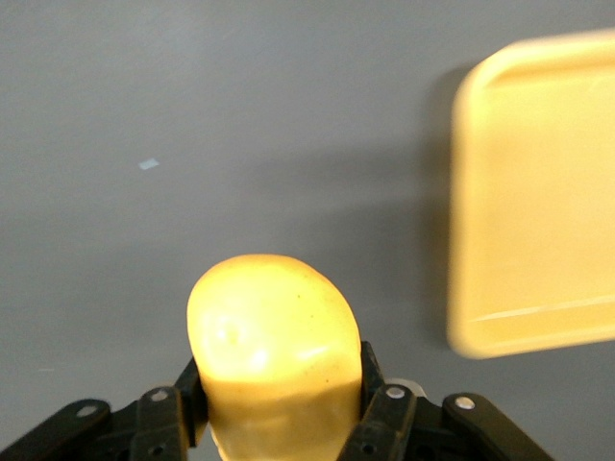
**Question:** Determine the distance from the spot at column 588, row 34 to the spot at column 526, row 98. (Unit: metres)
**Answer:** Around 0.060 m, point to point.

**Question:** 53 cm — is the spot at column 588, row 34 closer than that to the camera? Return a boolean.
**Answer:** true

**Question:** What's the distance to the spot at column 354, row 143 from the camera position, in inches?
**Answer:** Estimated at 11.4 in.

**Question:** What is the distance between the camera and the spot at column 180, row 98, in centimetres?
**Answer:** Somewhere near 26.8 cm.

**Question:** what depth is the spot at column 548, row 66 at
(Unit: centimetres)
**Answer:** About 27.5 cm from the camera.

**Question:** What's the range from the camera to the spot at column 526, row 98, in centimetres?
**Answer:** Roughly 28.1 cm.

